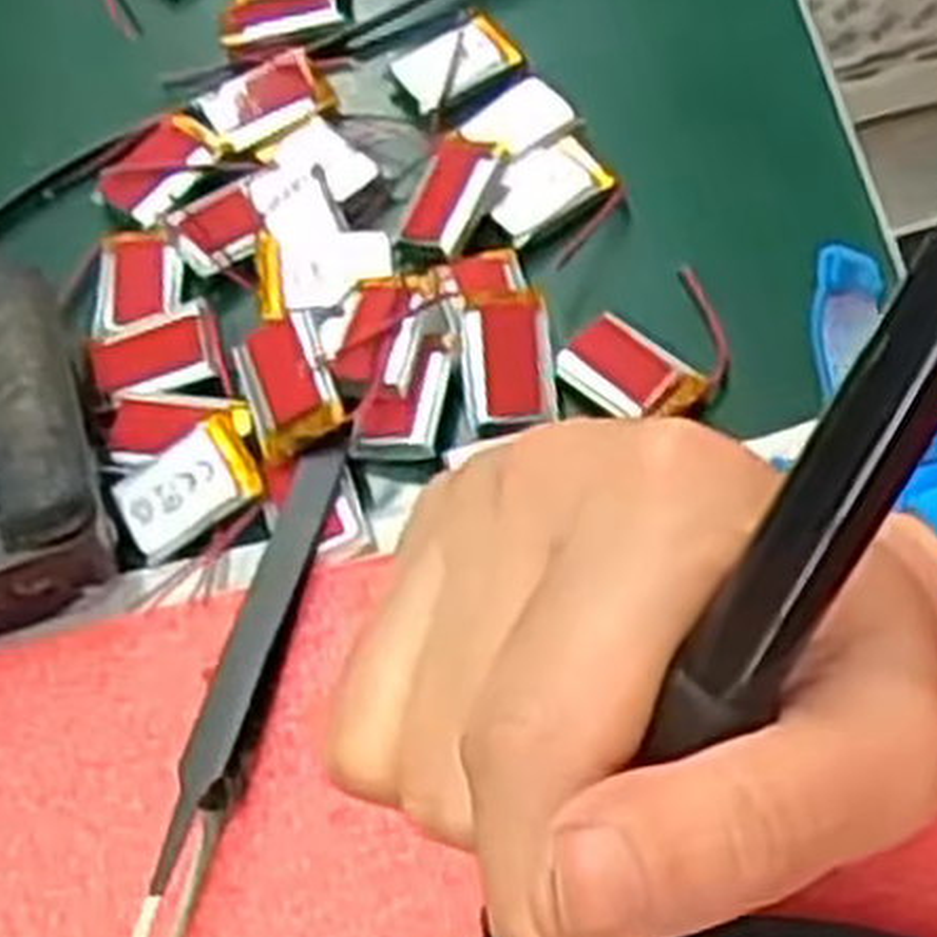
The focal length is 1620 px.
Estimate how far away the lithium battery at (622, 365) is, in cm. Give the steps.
Opposite edges: (572, 334), (685, 412)
True size ≈ 3.0 cm
Size in the image = √((685 − 572)² + (412 − 334)²) = 137 px
Distance = focal length × true size / size in the image = 1620 × 3.0 / 137 = 35.5 cm
